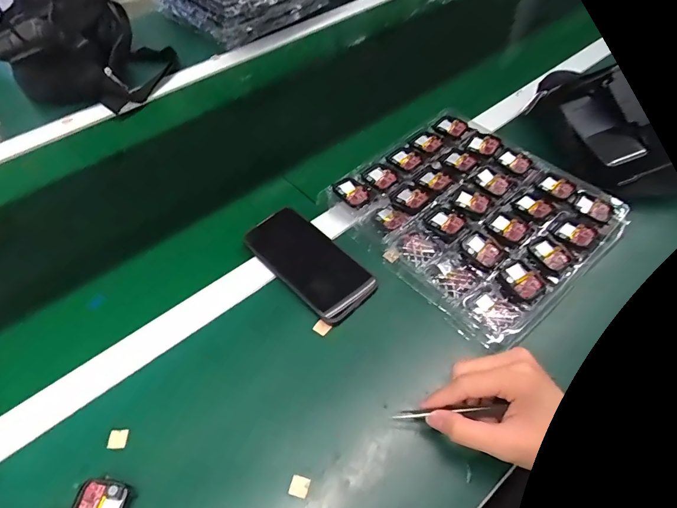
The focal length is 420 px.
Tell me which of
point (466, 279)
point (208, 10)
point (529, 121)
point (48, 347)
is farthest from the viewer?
point (208, 10)

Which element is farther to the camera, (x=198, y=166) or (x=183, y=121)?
(x=198, y=166)

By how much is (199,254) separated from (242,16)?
48.1 centimetres

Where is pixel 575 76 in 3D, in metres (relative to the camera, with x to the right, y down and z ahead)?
(0.348, -0.260, 0.613)

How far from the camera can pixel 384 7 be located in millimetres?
992

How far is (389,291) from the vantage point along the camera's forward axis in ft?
1.527

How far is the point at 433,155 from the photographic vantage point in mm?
562

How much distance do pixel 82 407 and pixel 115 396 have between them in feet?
0.100

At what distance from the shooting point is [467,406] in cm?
36.2

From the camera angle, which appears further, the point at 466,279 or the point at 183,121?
the point at 183,121

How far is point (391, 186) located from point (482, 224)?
0.398ft

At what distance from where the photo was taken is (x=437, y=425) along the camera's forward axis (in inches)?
14.22

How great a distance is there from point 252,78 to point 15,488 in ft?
2.595

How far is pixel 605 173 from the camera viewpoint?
0.518 m

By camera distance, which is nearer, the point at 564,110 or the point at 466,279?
the point at 466,279

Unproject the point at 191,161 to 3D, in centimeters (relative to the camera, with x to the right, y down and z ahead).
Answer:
(-40.4, -25.3, 114.3)

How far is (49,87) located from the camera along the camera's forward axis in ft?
2.199

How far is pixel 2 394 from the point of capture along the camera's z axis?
498 millimetres

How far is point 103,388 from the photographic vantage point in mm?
409

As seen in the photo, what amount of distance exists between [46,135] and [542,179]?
28.89 inches

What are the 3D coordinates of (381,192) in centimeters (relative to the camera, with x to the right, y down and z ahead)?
(5.4, -7.8, 52.6)

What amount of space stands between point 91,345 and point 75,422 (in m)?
0.184

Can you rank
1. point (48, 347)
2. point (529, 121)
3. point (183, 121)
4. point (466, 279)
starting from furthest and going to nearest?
point (183, 121) → point (529, 121) → point (48, 347) → point (466, 279)
